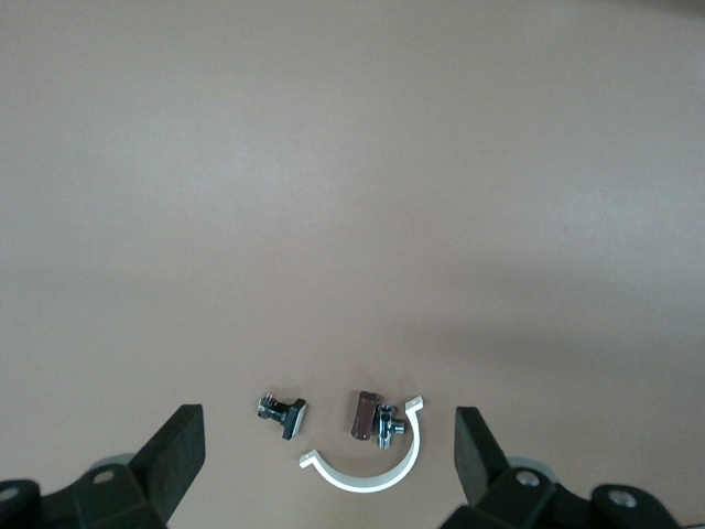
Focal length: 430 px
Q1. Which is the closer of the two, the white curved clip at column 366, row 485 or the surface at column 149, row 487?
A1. The surface at column 149, row 487

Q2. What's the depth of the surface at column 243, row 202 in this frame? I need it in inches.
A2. 23.1 inches

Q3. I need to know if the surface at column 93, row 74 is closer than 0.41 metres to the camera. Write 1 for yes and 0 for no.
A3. 0

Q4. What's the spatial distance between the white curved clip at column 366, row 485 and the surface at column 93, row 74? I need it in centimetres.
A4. 68.9 centimetres

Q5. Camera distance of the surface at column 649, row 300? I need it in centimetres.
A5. 57.7 centimetres

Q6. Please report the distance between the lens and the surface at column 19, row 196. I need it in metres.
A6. 0.601 metres

